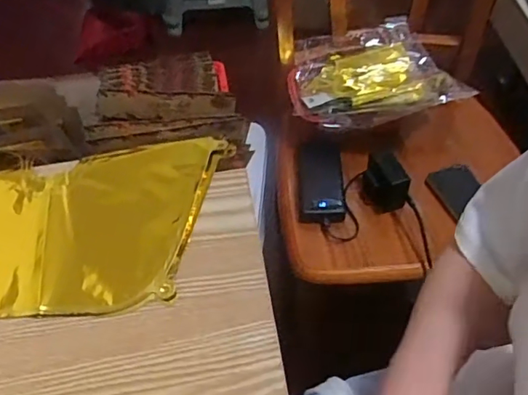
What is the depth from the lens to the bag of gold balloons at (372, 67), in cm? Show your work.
Edges: (295, 115), (452, 76)
Real span across the line of sight ≈ 28.1 cm
Apparent span = √((452 - 295)² + (115 - 76)²) = 162 px
Focal length ≈ 540 px
Distance from the camera = focal length × real span / apparent span = 540 × 28.1 / 162 = 93.7 cm
